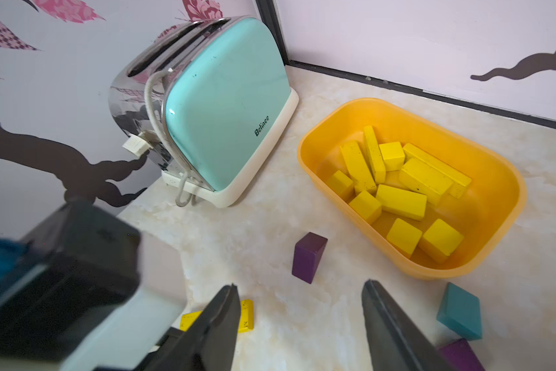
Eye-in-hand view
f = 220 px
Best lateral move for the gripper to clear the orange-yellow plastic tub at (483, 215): left.
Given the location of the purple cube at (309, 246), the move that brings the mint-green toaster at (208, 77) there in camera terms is 129 millimetres to the right, 200 millimetres down and 3 millimetres back.
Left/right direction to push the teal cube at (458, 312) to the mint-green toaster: left.
